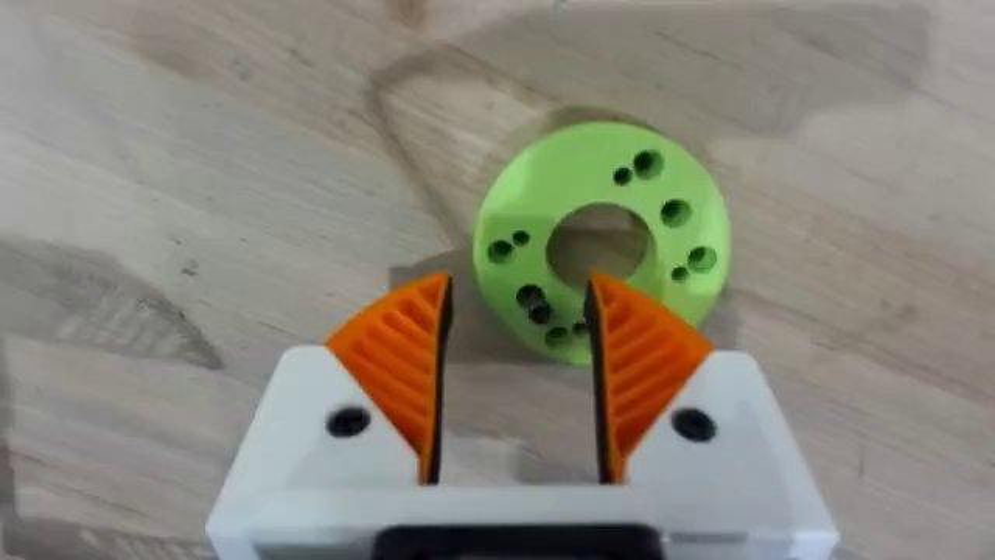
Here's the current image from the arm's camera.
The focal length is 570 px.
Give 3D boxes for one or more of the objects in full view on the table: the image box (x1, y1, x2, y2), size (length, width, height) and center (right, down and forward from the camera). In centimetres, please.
- green plastic ring: [473, 123, 731, 366], [8.5, 7.8, 2.1], [3.4, -1.5, 20.3] cm

